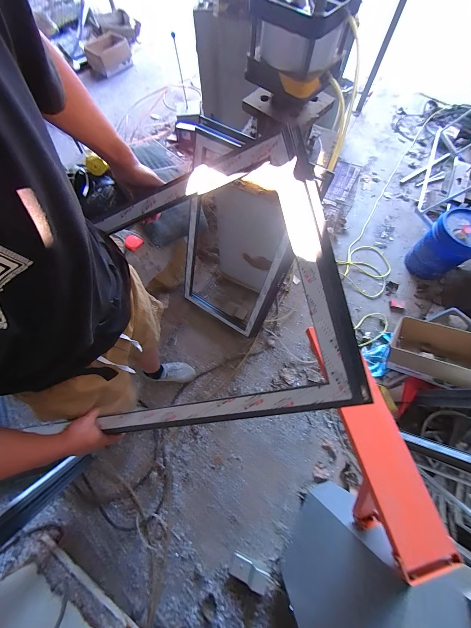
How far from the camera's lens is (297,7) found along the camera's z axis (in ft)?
1.912

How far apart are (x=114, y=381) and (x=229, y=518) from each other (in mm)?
994

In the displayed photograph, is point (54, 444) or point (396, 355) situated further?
point (396, 355)

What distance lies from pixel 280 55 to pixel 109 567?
6.823 ft

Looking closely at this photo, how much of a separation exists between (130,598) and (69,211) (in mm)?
1663

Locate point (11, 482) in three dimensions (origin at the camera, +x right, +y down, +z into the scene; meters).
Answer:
(-1.206, 0.907, 1.314)

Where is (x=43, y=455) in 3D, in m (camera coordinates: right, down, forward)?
(-0.386, 0.285, 0.492)

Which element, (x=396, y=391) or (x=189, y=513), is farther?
(x=396, y=391)

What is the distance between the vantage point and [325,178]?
0.828 meters

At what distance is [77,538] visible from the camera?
1.166 m

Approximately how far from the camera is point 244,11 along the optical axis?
128.6cm

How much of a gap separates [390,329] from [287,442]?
99.9 cm

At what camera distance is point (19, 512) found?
0.807 m

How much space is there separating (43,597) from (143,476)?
1.554 ft

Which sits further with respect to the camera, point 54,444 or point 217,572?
point 217,572

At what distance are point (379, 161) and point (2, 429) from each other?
2971 mm

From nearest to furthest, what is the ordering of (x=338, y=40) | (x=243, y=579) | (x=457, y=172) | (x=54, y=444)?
(x=54, y=444) → (x=338, y=40) → (x=243, y=579) → (x=457, y=172)

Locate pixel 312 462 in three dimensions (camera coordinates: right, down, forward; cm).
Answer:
(40.3, 77.7, 128.0)

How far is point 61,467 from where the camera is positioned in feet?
3.462

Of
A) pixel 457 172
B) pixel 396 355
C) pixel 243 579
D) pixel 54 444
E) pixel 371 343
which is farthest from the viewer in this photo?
pixel 457 172

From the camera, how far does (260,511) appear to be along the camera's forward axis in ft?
3.950

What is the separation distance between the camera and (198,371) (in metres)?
1.465

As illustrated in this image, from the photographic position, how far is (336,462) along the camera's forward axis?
1.279m
